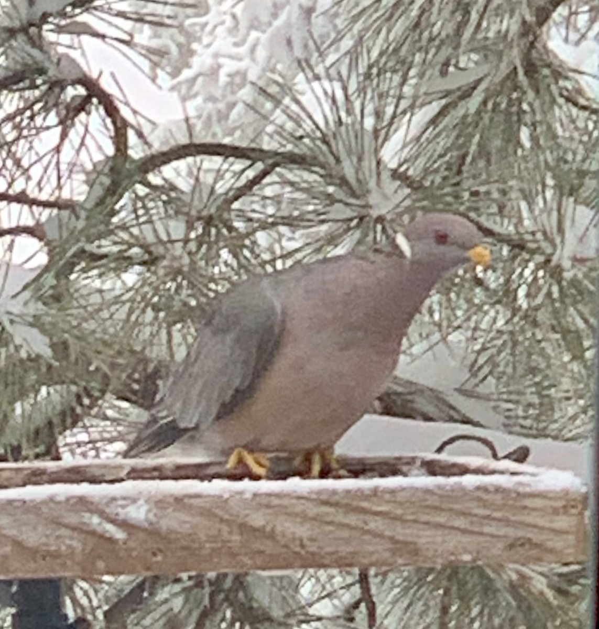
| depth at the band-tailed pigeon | 4 feet |
